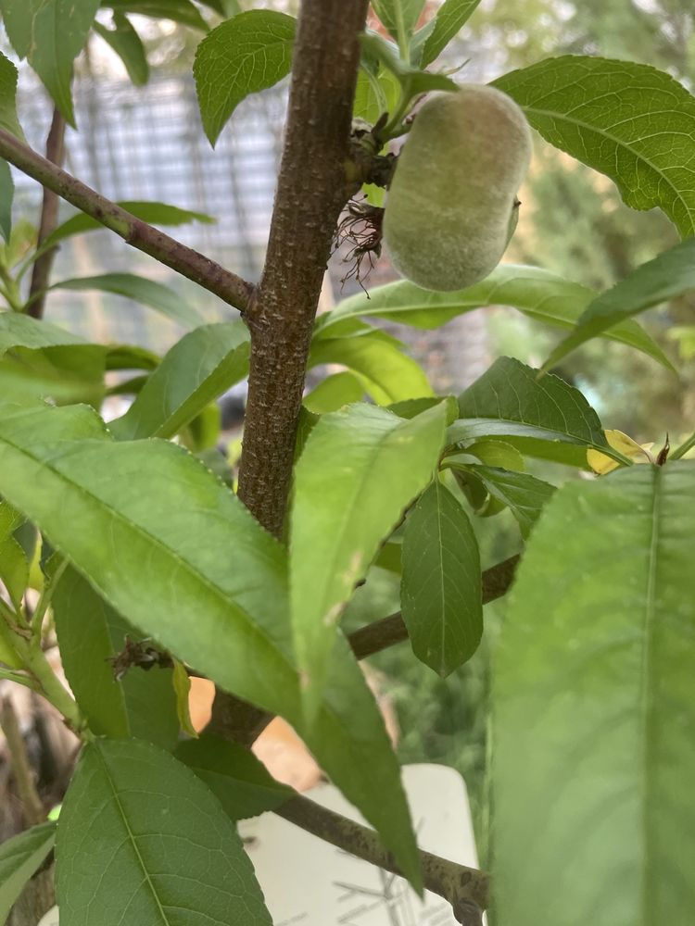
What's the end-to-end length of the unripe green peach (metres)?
0.036
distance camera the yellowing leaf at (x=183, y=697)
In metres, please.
0.240
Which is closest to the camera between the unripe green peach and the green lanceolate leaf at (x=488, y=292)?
unripe green peach
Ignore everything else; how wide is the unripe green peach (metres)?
0.022
